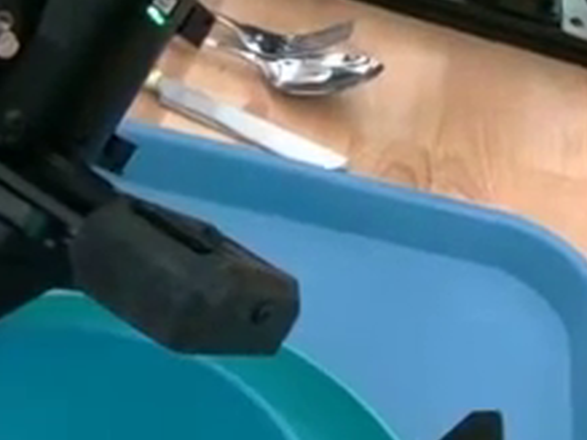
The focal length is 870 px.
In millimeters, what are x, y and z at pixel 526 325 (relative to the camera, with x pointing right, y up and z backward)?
(111, -50, -399)

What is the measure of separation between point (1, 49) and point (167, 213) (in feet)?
0.16

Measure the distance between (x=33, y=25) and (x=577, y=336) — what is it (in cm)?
27.7

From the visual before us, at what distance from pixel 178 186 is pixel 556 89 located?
25.6 cm

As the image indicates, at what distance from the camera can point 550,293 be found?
1.347ft

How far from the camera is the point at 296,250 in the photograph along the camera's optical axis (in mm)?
416

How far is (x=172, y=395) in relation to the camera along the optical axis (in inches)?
10.80

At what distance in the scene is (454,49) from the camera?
21.84 inches

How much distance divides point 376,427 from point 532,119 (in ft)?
0.89

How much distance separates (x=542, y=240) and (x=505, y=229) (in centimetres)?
1.9

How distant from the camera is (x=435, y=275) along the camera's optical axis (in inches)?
16.36

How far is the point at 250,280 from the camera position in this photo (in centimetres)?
19.9

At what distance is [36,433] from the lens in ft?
0.94

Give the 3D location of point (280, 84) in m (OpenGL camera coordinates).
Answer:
(-0.004, 0.073, -0.492)

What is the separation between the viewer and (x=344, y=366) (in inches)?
14.66

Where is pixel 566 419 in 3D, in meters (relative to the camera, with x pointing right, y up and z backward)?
(0.121, -0.089, -0.364)

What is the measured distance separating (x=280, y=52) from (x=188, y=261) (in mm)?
338

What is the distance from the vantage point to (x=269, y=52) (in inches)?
20.18
